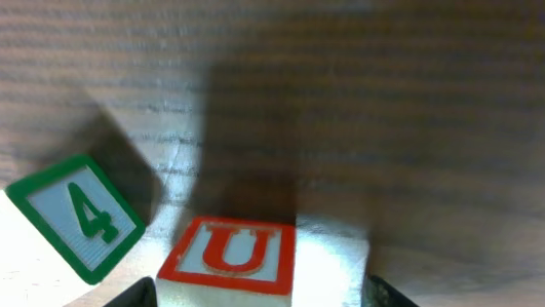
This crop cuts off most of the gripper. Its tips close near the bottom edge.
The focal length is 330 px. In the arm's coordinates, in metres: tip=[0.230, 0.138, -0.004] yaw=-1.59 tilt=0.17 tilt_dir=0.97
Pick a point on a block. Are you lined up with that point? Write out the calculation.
Block: pixel (227, 272)
Where the gripper would land: (253, 305)
Offset right in the image ≈ -0.004 m
Offset up in the image ≈ 0.019 m
Image right, in the arm's axes = (cos(yaw), sin(yaw)) = (cos(-1.59), sin(-1.59)) = (-0.019, -1.000)
Image up, in the arm's axes = (-sin(yaw), cos(yaw)) = (1.000, -0.019)
Move = offset right * image right + offset up * image up = -0.004 * (-0.019, -1.000) + 0.019 * (1.000, -0.019) = (0.019, 0.004) m
Target = tip + move = (0.230, 0.138) + (0.019, 0.004) = (0.249, 0.142) m
Length of the move = sqrt(0.019^2 + 0.004^2) = 0.019 m
Lined up (within 0.02 m)? 0.019 < 0.02, so yes
